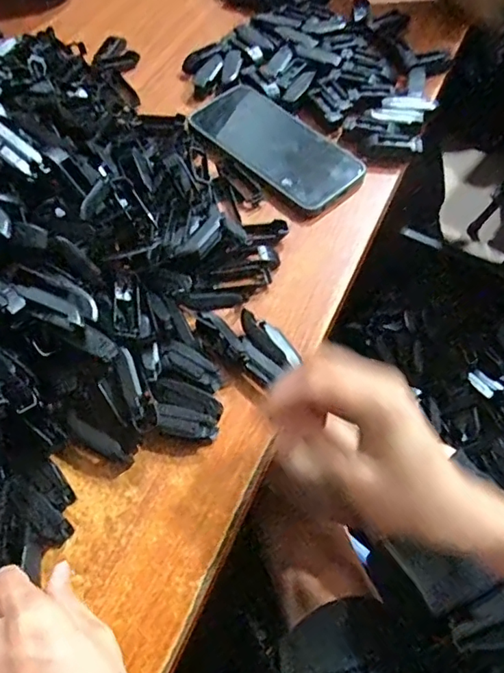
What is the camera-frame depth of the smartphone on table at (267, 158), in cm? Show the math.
Opposite edges: (214, 98), (344, 196)
Actual size parallel to the image plane ~ 15.0 cm
Size in pixels = sqrt((344 - 214)**2 + (196 - 98)**2) = 163 px
Focal length ~ 530 px
Distance = focal length * actual size / size in pixels = 530 * 15.0 / 163 = 48.8 cm
